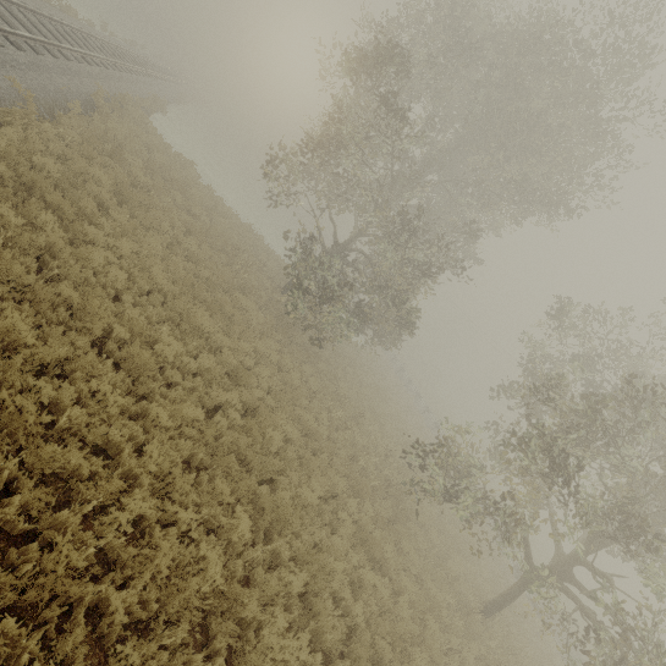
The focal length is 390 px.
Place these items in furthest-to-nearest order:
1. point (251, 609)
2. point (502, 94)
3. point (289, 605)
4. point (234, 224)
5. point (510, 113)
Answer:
point (234, 224) > point (502, 94) > point (510, 113) > point (289, 605) > point (251, 609)

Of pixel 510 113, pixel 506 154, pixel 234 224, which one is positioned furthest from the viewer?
pixel 234 224

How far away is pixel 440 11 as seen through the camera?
50.5 ft

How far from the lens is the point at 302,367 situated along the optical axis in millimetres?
15719

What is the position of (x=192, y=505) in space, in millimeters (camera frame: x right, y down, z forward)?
(-2453, 2987, 6571)

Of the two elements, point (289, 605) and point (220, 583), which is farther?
point (289, 605)

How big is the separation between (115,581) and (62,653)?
84 cm

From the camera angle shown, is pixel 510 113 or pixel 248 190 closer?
pixel 510 113

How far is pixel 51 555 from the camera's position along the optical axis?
3862 millimetres

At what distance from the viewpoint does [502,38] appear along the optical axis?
15.5 metres

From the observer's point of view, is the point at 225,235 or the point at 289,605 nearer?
the point at 289,605

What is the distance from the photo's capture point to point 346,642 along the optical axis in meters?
7.58

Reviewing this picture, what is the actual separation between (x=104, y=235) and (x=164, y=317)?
264 centimetres

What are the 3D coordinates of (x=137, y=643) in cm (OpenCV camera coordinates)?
(-218, 344, 413)

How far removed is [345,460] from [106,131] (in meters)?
15.2

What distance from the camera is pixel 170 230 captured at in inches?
513

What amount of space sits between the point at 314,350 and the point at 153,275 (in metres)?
9.80

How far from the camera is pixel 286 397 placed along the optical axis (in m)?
12.0

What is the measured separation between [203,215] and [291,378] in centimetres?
975

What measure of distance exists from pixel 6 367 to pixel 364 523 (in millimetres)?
9141

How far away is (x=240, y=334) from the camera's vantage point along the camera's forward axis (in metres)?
12.4

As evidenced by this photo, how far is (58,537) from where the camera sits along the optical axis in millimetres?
4071
